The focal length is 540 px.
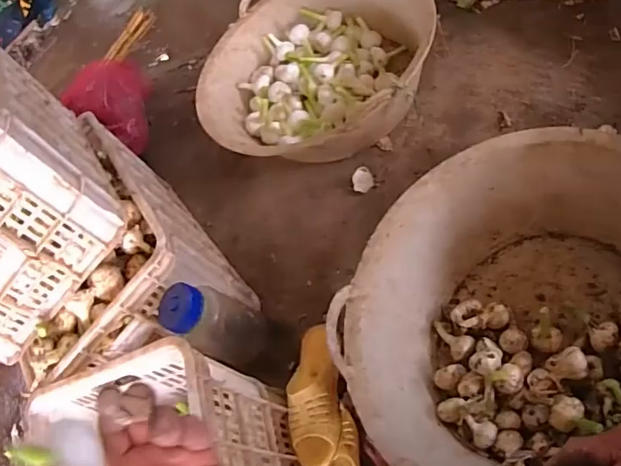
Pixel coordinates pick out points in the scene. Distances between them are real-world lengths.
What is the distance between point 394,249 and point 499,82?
0.47 metres

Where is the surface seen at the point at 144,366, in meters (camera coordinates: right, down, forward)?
(-0.232, 0.187, 0.705)

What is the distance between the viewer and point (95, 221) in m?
0.74

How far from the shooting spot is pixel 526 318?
0.75 m

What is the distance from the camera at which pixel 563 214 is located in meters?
0.78

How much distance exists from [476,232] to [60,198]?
24.81 inches

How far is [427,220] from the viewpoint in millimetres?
773

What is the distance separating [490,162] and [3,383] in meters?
1.36

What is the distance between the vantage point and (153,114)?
1.47 meters

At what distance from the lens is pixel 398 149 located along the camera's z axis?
102.1cm

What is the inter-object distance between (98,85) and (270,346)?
0.77 meters

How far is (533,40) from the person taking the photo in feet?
3.28

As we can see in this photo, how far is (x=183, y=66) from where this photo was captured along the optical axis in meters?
1.62

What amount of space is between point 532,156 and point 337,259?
1.312 feet

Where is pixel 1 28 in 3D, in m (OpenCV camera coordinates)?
(-1.500, -0.956, 2.120)

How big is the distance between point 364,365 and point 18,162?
529mm

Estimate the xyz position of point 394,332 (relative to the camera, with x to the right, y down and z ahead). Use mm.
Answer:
(119, 143, 751)

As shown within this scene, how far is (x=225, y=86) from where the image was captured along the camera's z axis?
46.47 inches
